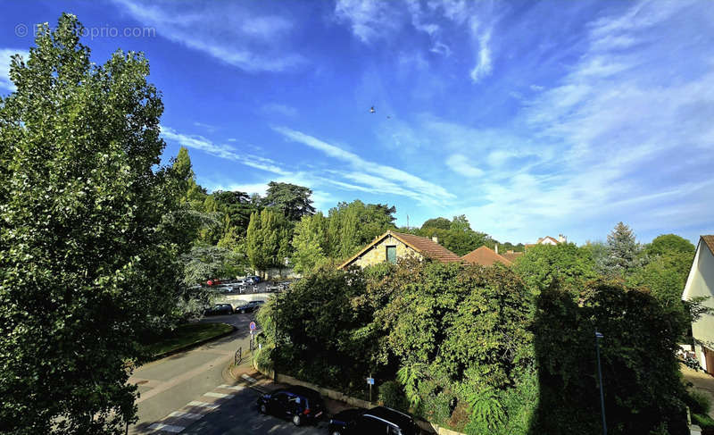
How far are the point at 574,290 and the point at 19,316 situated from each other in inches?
637

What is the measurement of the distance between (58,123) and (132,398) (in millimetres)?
6349

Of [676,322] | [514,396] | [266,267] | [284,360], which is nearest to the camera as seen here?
[676,322]

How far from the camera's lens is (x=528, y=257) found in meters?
18.4

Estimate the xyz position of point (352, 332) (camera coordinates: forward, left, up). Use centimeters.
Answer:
(1578, 20, -577)

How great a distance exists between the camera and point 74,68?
7824 mm

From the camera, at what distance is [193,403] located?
15.9 metres

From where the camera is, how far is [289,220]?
73.4 meters

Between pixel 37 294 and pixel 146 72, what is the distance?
21.2ft

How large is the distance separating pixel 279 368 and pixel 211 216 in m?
14.0

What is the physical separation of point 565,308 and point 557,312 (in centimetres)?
34

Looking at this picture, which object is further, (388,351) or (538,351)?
(388,351)

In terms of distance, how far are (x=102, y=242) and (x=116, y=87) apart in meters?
4.37

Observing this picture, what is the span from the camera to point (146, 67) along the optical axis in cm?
908

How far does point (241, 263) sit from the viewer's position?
4041cm

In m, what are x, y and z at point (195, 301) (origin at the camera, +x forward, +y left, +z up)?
(24.12, 12.41, -6.43)

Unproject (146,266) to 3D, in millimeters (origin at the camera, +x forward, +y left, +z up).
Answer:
(7633, 5096, -1190)

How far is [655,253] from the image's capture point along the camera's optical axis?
56.6 metres

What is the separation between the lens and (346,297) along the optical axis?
53.8 feet

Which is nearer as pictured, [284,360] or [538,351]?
[538,351]

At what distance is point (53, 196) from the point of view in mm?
6113

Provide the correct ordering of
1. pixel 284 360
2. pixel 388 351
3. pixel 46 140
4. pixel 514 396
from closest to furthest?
pixel 46 140 → pixel 514 396 → pixel 388 351 → pixel 284 360

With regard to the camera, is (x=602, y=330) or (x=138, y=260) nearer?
(x=138, y=260)
